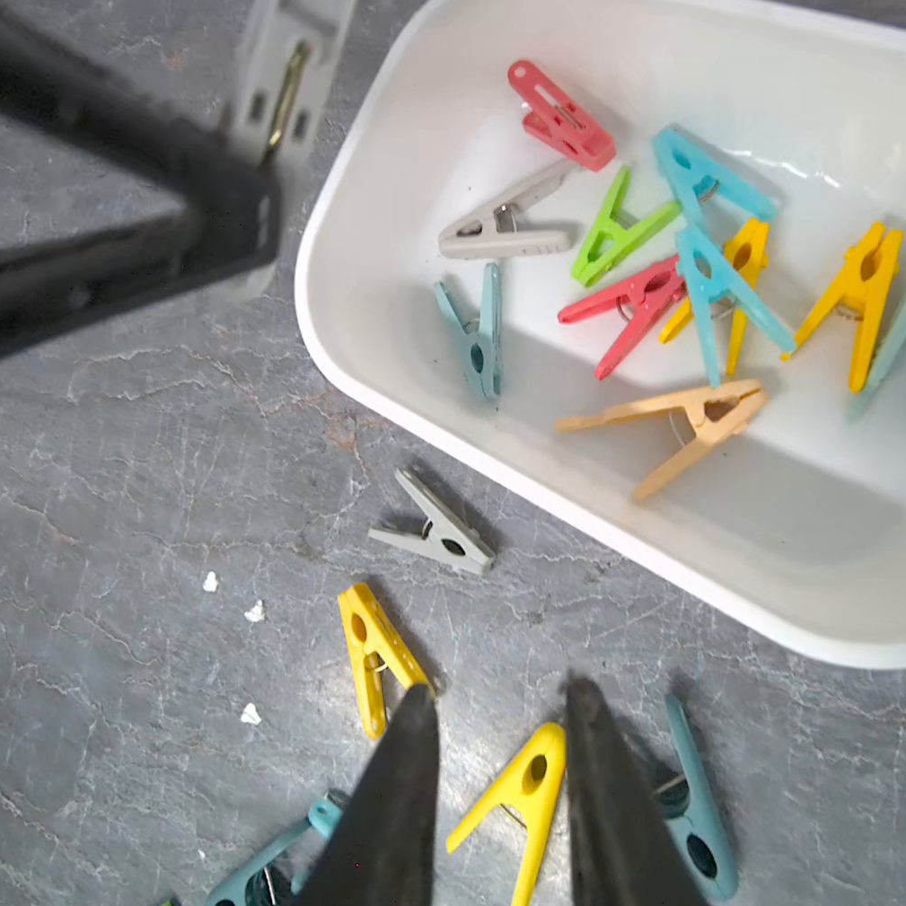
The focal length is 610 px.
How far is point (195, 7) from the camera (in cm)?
37.7
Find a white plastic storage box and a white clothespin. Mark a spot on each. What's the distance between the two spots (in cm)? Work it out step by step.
White plastic storage box: at (874, 538), depth ≈ 20.9 cm
White clothespin: at (443, 541), depth ≈ 25.1 cm
Offset in the image plane ≈ 15.1 cm
Depth offset = 25.1 − 20.9 = 4.2 cm
Straight-line distance = √(offset in the image plane² + depth offset²) = √(15.1² + 4.2²) = 15.7 cm
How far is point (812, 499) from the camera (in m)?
0.217
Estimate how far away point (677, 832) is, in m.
0.202
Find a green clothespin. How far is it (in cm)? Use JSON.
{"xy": [611, 242], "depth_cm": 25.7}
